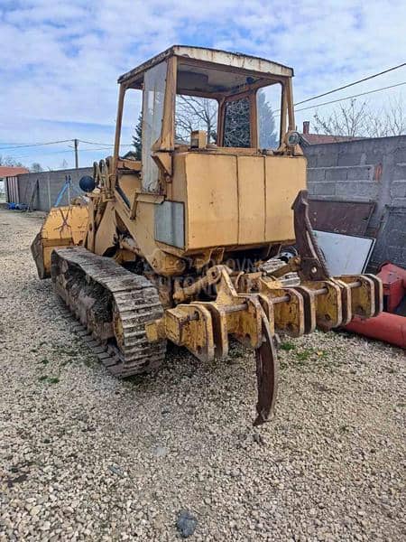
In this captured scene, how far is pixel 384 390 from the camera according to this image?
3.72 metres

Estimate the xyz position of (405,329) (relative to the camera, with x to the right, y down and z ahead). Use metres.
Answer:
(2.17, 0.62, 4.50)

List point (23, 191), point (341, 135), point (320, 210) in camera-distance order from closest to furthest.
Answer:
point (320, 210), point (341, 135), point (23, 191)

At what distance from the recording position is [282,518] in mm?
2354

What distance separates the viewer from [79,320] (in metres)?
5.08

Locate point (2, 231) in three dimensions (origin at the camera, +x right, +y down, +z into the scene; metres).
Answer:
(-7.47, -1.46, 15.68)

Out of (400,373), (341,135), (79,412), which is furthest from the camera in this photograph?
(341,135)

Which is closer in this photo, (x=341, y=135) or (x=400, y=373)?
(x=400, y=373)

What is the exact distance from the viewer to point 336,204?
286 inches

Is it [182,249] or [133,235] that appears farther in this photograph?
[133,235]

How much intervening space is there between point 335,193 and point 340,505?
233 inches

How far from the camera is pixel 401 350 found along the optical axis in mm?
4551

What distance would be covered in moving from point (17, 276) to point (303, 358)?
5.82 metres

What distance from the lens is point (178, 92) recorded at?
4.38 meters

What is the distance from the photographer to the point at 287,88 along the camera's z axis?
3.88 meters

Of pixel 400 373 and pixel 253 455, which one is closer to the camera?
pixel 253 455

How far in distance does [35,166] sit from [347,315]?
82352 mm

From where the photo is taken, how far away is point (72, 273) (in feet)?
17.8

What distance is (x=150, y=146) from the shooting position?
3508 millimetres

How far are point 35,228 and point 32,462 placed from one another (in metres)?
15.3

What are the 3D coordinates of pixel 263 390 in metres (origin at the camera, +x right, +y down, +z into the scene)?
(0.40, 0.79, 2.79)

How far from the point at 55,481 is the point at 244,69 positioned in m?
3.35

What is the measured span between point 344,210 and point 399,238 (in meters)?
1.10
